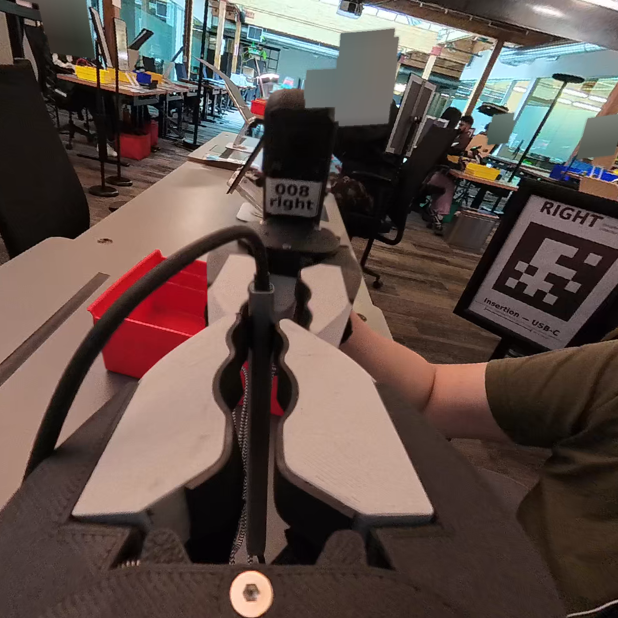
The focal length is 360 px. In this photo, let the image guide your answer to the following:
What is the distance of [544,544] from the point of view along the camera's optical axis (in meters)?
0.37

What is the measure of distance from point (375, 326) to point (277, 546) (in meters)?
0.52

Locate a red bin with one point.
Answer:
[150,334]

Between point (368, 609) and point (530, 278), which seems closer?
point (368, 609)

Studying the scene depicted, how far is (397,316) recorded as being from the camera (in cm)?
249.8

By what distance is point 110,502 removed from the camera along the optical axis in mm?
58

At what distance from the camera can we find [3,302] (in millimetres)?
512

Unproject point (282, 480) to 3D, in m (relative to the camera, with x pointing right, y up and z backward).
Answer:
(-0.006, -0.035, -0.068)

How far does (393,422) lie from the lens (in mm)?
83

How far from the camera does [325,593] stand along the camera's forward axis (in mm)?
47

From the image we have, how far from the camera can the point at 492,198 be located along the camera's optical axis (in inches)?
200.65

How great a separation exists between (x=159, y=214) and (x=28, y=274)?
1.841ft

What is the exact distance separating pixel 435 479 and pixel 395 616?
29 millimetres

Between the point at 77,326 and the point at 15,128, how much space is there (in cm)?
67.3

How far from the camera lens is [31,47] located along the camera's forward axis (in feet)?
11.15

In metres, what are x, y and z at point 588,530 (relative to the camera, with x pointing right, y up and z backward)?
(0.256, -0.210, -0.349)
